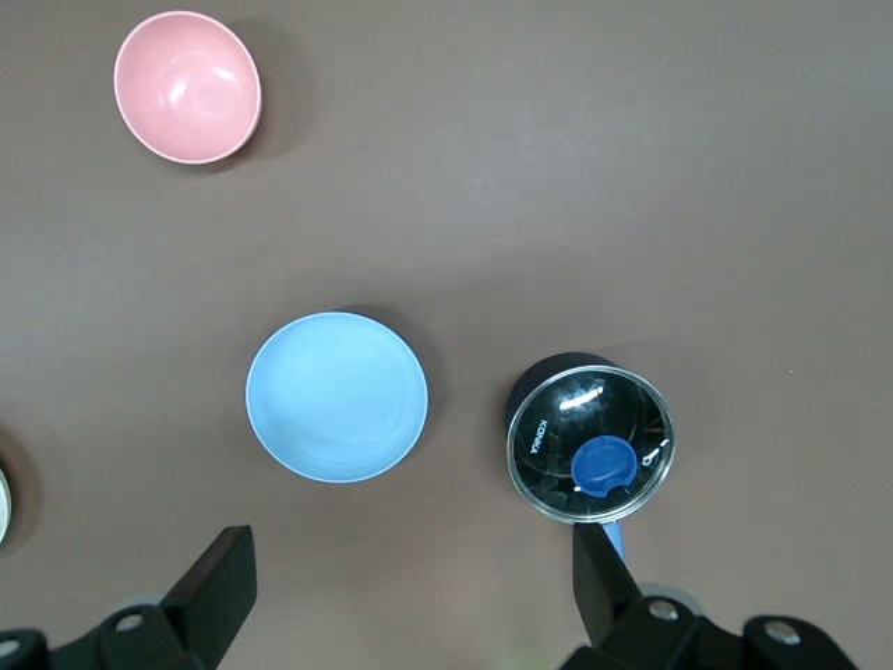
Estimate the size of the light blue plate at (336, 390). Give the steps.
Real span ≈ 20.0 cm
Edge pixels: (246, 397), (427, 397)
Span in pixels = 427 - 246 = 181 px
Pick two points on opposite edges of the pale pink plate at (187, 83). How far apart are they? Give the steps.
Real span ≈ 13.6 cm
Edge pixels: (115, 87), (260, 87)
Span in pixels = 260 - 115 = 145 px
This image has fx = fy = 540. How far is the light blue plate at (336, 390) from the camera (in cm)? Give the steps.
Depth = focal length * real span / span in pixels = 540 * 20.0 / 181 = 59.7 cm
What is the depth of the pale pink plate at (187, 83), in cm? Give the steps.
Depth = focal length * real span / span in pixels = 540 * 13.6 / 145 = 50.6 cm
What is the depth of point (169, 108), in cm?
54.8
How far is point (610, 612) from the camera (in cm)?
11.4
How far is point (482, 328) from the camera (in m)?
0.606
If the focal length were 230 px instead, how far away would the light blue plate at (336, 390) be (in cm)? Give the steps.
Depth = focal length * real span / span in pixels = 230 * 20.0 / 181 = 25.4 cm
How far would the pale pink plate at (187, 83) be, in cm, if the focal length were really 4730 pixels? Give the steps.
Depth = focal length * real span / span in pixels = 4730 * 13.6 / 145 = 443.6 cm
